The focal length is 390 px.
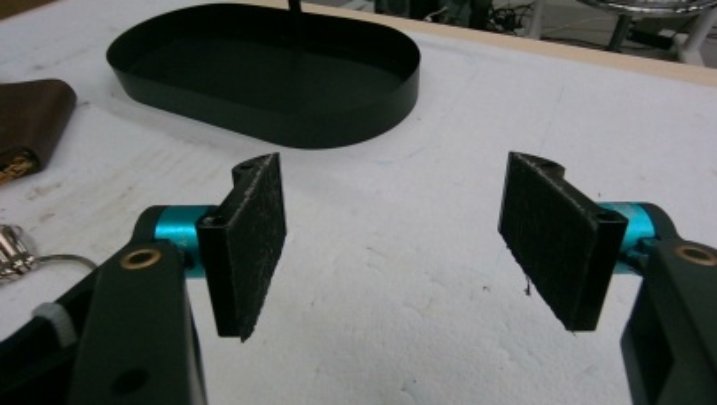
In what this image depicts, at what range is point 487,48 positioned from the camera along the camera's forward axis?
36.7 cm

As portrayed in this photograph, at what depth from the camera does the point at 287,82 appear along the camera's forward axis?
0.34 meters

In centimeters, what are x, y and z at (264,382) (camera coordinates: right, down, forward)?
(-4.0, 7.8, 16.6)

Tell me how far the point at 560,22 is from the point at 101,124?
207.3cm

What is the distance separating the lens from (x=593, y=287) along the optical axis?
0.08 meters

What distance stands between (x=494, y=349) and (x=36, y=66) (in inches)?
19.97

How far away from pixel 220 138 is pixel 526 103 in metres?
0.24

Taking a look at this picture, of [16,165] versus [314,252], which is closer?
[314,252]

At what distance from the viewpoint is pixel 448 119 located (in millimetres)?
289

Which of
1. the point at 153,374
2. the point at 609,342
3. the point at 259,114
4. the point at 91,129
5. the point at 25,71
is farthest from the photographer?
the point at 25,71

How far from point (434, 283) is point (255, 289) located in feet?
0.40

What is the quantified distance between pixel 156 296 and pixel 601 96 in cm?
34.2

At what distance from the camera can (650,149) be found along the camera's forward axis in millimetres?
252

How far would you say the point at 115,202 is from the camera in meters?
0.25

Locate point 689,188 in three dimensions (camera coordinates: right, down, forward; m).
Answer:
(0.198, -0.008, 0.226)

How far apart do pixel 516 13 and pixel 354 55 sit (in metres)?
1.84

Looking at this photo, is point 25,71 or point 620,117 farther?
point 25,71

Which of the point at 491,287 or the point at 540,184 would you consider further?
the point at 491,287

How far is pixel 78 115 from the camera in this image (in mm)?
329

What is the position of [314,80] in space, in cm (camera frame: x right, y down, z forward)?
(-3.9, -10.8, 34.0)

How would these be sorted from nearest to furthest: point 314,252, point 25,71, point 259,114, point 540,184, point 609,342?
point 540,184 → point 609,342 → point 314,252 → point 259,114 → point 25,71

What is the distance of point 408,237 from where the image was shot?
0.702 ft

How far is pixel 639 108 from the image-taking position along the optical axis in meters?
0.29
